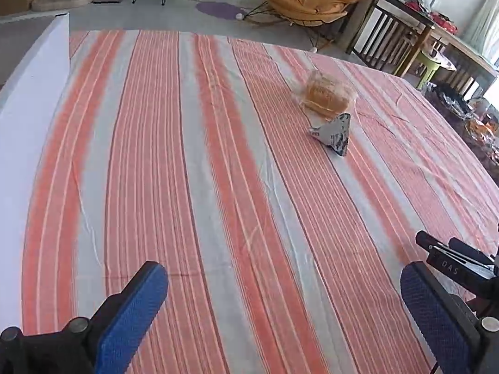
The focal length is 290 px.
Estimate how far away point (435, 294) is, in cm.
8.1
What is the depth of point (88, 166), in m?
0.24
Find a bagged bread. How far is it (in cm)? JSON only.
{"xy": [327, 93], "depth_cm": 40.7}
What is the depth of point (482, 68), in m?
2.31
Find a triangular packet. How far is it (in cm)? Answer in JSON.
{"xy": [334, 134], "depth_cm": 38.4}
